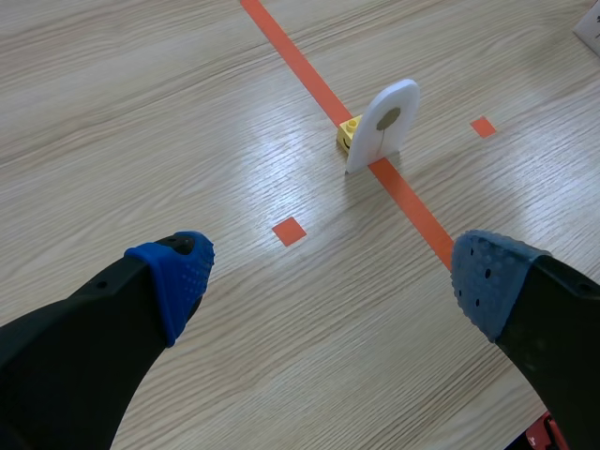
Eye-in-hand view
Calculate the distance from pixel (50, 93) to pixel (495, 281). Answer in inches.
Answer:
15.3 inches
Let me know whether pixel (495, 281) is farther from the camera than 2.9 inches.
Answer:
yes
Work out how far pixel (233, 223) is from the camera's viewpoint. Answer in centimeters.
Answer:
29.6 centimeters
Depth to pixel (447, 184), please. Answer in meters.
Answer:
0.323 meters
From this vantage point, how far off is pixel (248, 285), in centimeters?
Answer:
27.9 centimeters
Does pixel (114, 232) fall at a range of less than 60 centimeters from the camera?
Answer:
yes
